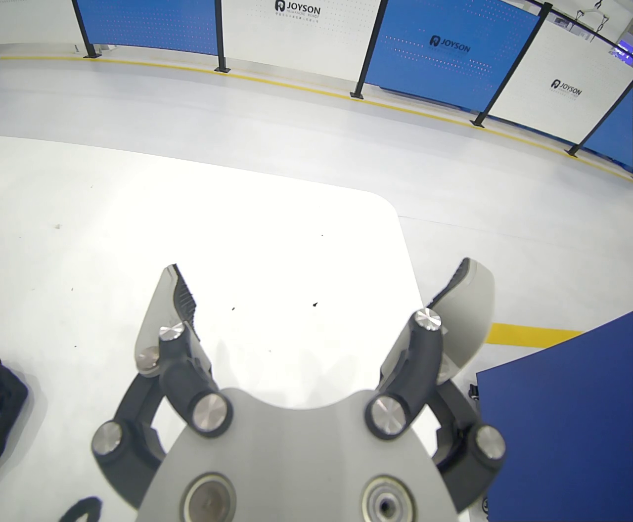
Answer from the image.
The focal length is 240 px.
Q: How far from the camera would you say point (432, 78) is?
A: 2.32 m.
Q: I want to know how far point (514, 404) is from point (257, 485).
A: 0.99 m.
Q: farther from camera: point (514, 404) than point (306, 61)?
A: No.
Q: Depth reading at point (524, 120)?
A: 2.51 m.
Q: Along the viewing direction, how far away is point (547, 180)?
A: 2.06 m.
